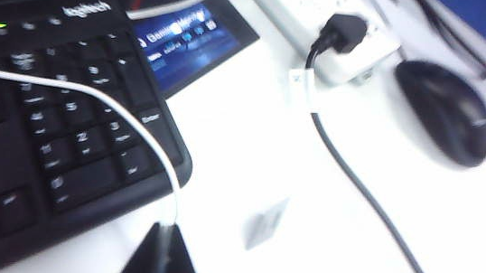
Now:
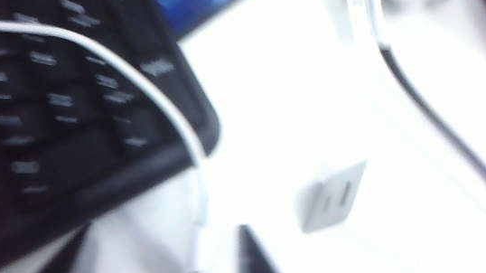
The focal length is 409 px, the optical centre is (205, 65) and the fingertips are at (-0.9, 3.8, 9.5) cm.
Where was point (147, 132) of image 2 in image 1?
[141, 164]
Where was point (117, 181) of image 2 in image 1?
[120, 197]
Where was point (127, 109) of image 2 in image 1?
[127, 146]
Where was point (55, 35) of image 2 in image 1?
[77, 89]
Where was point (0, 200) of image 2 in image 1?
[39, 204]
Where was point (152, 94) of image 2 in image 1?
[145, 136]
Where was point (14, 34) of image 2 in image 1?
[48, 87]
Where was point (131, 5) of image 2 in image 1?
[132, 70]
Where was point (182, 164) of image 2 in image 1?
[165, 189]
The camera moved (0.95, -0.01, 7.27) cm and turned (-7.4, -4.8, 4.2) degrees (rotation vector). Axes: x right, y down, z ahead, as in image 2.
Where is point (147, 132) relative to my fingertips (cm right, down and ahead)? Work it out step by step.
Match in image 1: (141, 164)
Lens distortion: small
With the camera's turn undone = (141, 164) rotated by (7.4, 4.8, -4.2) degrees = (182, 112)
Disparity in x = 182 - 147 = 35 px
Pixels from centre = 182 - 205 = -23 px
Depth = (focal length × move right - pixels from centre × move ahead) / disparity = (409 × 0.95 - (-23) × 7.27) / 35 = (388.55 - (-167.21)) / 35 = 555.76 / 35 = 15.9 cm
Right of the camera = (x - centre x) × depth / focal length = (147 - 205) × 15.9 / 409 = -2.3 cm
Down from the camera = (y - centre y) × depth / focal length = (132 - 65) × 15.9 / 409 = 2.6 cm
From the fingertips = (right, down, depth) - fingertips = (-2.3, 2.6, 15.9) - (-0.9, 3.8, 9.5) = (-1.4, -1.2, 6.4) cm
If I closed now, would that point be between the fingertips? no
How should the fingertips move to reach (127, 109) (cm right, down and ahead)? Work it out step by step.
Match in image 1: (127, 146)
Lens distortion: small
With the camera's turn undone = (127, 146) rotated by (7.4, 4.8, -4.2) degrees = (167, 96)
Disparity in x = 167 - 127 = 40 px
Pixels from centre = 167 - 205 = -38 px
Depth = (focal length × move right - pixels from centre × move ahead) / disparity = (409 × 0.95 - (-38) × 7.27) / 40 = (388.55 - (-276.26)) / 40 = 664.81 / 40 = 16.6 cm
Right of the camera = (x - centre x) × depth / focal length = (127 - 205) × 16.6 / 409 = -3.2 cm
Down from the camera = (y - centre y) × depth / focal length = (109 - 65) × 16.6 / 409 = 1.8 cm
From the fingertips = (right, down, depth) - fingertips = (-3.2, 1.8, 16.6) - (-0.9, 3.8, 9.5) = (-2.3, -2.0, 7.1) cm
If I closed now, would that point be between the fingertips? no
